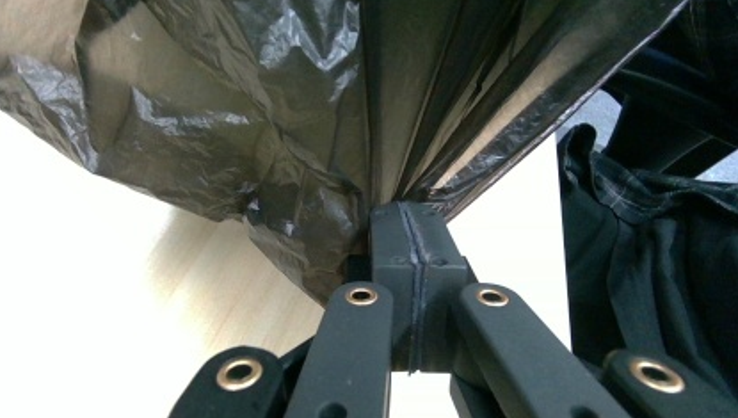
The depth of point (102, 274) is 16.2 centimetres.
In this photo, of point (344, 143) and point (139, 235), the one closer to the camera is point (344, 143).
Along the camera's viewing axis, point (562, 402) is 4.8 centimetres out.
